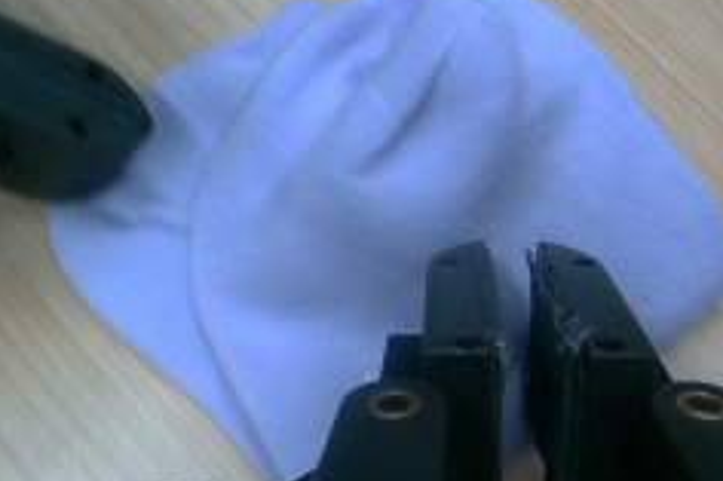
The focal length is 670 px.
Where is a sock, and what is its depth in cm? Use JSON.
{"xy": [415, 124], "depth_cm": 10.9}
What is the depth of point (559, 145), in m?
0.101
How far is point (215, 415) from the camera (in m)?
0.108
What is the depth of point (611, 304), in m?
0.082
